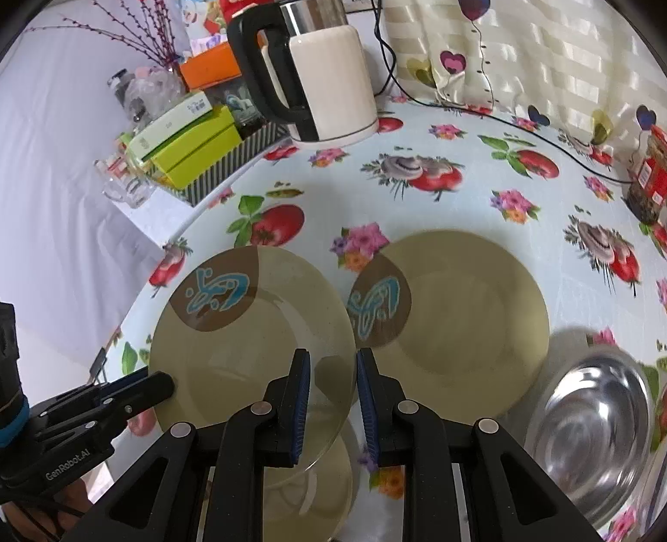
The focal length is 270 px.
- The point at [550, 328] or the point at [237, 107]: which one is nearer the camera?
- the point at [550, 328]
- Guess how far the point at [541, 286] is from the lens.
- 6.7 inches
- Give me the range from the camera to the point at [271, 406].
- 2.9 inches
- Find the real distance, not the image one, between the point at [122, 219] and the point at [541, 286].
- 46.3 inches
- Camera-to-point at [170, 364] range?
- 5.9 inches
